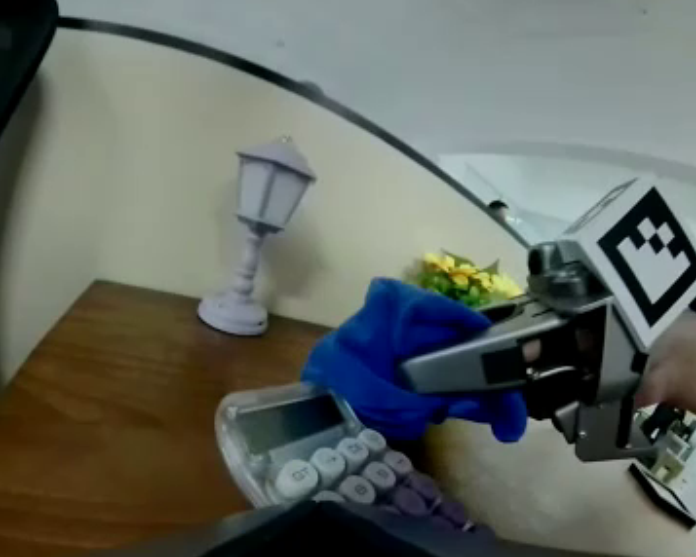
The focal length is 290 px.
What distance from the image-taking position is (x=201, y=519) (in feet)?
0.288

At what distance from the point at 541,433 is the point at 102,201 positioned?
0.636 m

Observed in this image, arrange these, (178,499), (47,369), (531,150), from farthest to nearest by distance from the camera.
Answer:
(531,150) > (47,369) > (178,499)

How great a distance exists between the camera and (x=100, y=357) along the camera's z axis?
155 mm

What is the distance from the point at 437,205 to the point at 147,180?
0.384m

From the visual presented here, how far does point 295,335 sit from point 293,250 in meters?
0.108

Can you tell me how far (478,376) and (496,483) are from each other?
0.139 meters

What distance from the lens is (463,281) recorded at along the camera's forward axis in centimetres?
40.9

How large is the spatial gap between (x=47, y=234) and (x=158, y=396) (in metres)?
0.250

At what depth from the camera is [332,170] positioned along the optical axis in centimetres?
36.7

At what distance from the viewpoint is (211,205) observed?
31.1cm

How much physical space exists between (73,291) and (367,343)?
12.89 inches

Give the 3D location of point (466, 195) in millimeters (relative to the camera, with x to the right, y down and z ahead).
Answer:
(193, -140, 484)

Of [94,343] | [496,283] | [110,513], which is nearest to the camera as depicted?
[110,513]

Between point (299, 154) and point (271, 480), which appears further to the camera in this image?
point (299, 154)

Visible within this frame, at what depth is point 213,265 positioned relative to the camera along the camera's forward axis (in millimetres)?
326

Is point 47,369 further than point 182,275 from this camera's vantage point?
No

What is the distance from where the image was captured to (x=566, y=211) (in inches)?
148.26

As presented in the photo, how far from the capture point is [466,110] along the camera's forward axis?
2.959 meters

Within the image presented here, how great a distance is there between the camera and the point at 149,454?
0.107 metres

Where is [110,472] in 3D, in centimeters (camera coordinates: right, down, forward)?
(-10.8, 8.2, 8.7)

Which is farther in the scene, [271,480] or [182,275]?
[182,275]

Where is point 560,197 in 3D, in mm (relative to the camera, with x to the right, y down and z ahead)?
(2815, -1202, 3660)
